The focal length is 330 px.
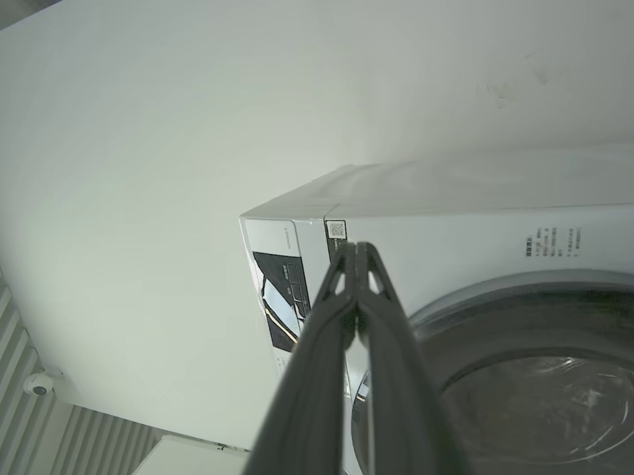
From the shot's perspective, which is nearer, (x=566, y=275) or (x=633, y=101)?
(x=566, y=275)

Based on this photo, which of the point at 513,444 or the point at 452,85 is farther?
the point at 452,85

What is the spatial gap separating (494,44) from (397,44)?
0.777 feet

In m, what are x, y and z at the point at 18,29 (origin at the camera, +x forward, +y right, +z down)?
(1.343, -1.196, -0.834)

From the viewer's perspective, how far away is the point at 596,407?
1.265 ft

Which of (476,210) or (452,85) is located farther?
(452,85)

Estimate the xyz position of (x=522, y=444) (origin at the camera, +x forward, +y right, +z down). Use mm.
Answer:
(440, 299, 304)

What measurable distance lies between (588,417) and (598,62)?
0.748m

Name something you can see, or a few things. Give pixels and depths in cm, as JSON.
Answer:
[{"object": "control panel", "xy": [284, 289], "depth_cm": 45.2}]

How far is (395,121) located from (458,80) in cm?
18.6

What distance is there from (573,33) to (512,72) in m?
0.145

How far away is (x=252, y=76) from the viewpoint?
1.020m

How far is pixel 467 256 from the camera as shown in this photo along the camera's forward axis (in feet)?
1.088

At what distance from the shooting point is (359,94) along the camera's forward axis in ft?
2.964

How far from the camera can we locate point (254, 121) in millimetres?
1066

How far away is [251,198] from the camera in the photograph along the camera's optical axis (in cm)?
116.4

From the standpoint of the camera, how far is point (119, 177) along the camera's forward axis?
137.9 cm

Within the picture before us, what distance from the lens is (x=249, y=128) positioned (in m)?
1.081
